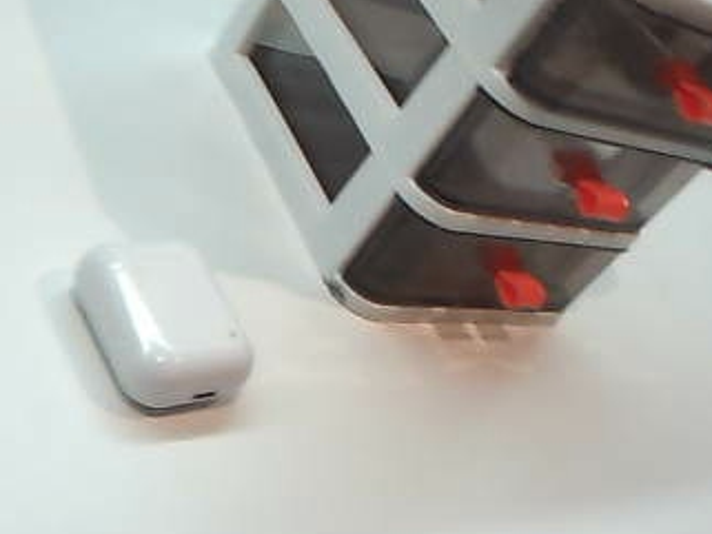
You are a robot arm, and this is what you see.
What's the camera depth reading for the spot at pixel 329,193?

0.387 m

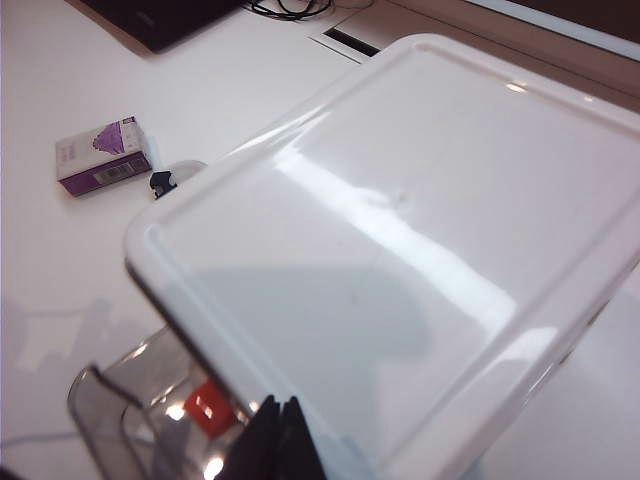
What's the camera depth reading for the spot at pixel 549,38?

0.451 m

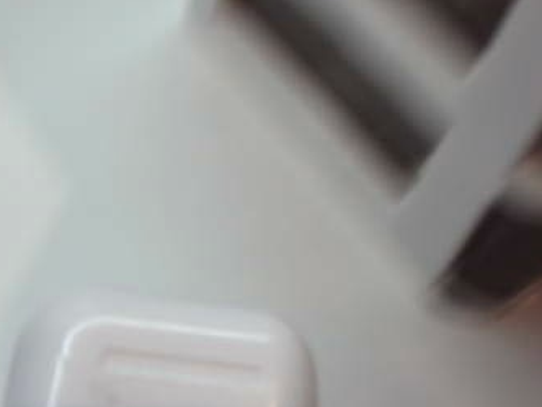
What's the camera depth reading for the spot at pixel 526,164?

0.188 m

